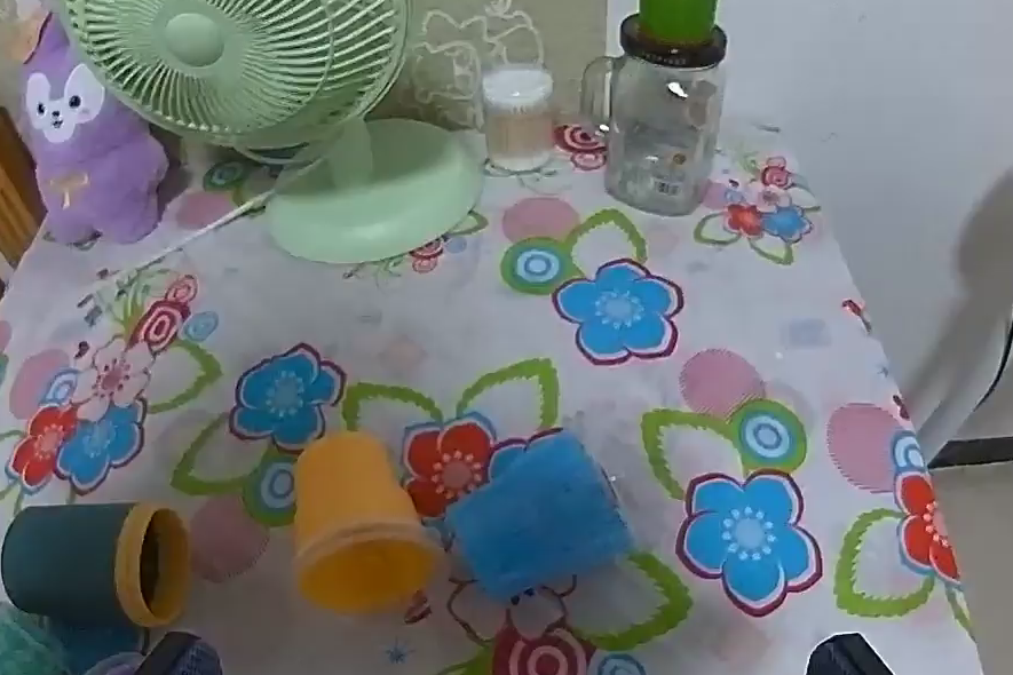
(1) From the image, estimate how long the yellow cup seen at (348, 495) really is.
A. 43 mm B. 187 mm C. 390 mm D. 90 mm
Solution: D. 90 mm
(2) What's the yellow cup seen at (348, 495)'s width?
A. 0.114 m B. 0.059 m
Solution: B. 0.059 m
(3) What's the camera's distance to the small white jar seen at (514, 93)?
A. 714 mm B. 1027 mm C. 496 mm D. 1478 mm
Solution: C. 496 mm
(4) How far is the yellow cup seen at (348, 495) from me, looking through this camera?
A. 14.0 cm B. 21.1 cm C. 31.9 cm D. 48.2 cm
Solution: C. 31.9 cm
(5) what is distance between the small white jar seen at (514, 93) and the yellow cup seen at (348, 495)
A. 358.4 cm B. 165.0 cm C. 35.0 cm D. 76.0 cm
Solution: C. 35.0 cm
